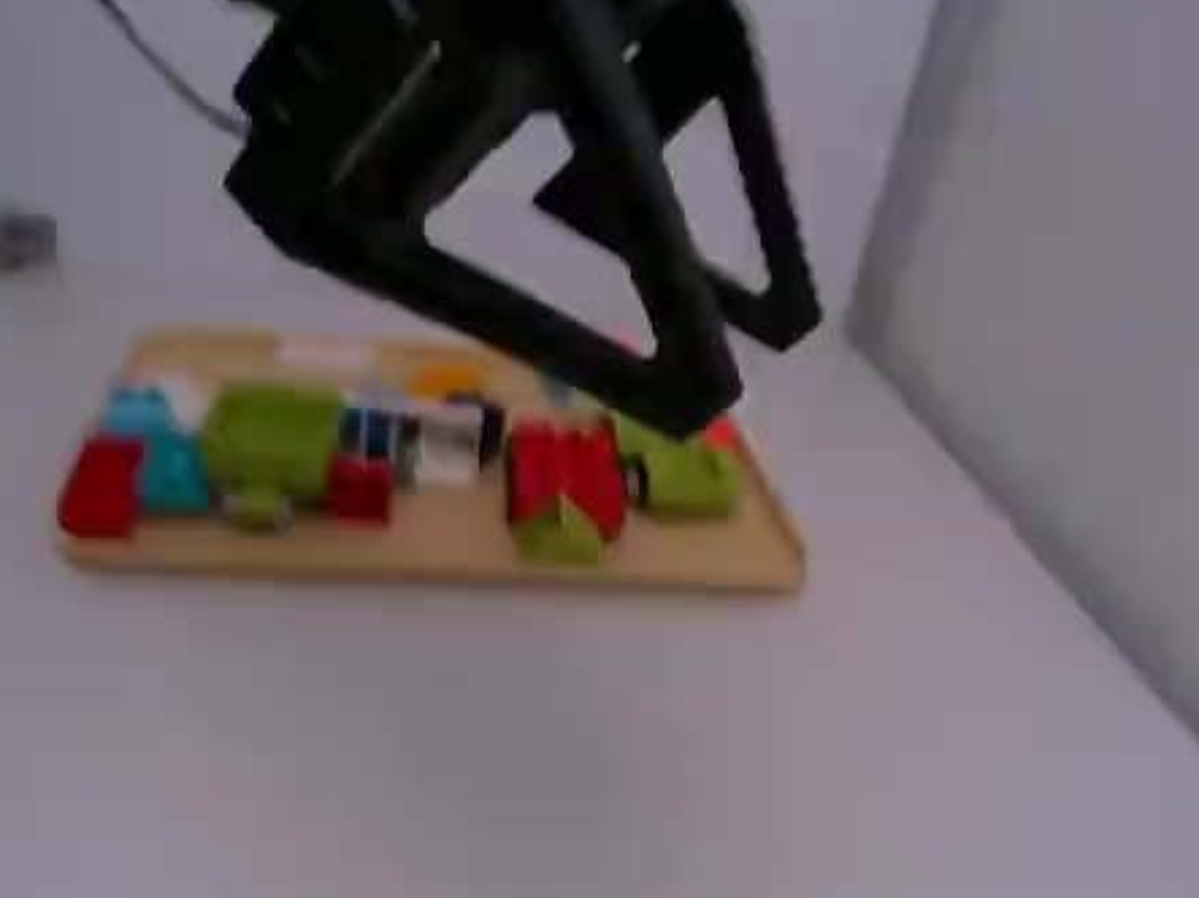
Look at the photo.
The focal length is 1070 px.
The span of the red block near (98, 499) from edge to edge is 33 mm.
Comparing the red block near (98, 499) with the green car near (677, 480), the nearer to the camera is the red block.
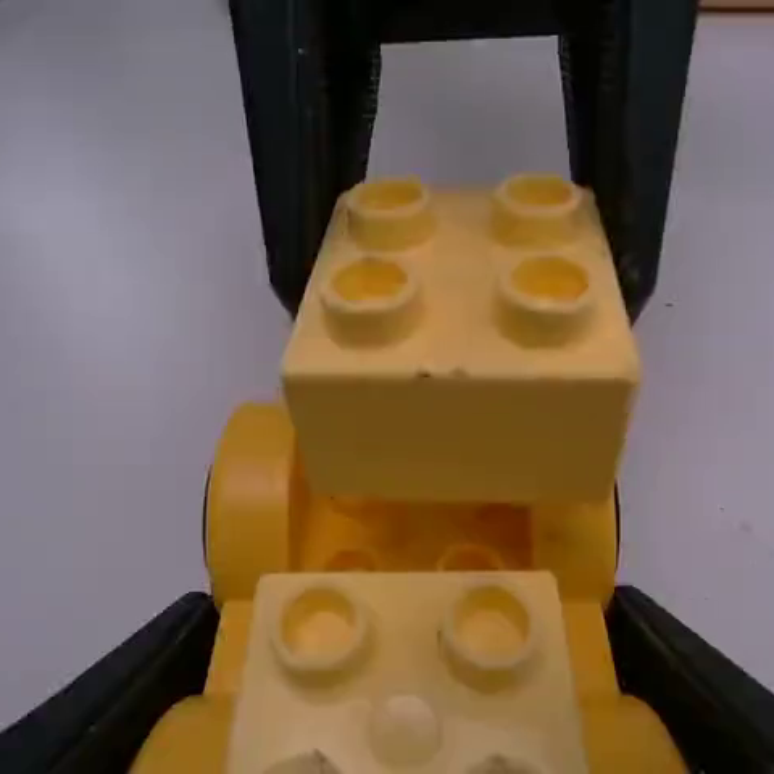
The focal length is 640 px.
The span of the block near (463, 366) from edge to edge is 33 mm.
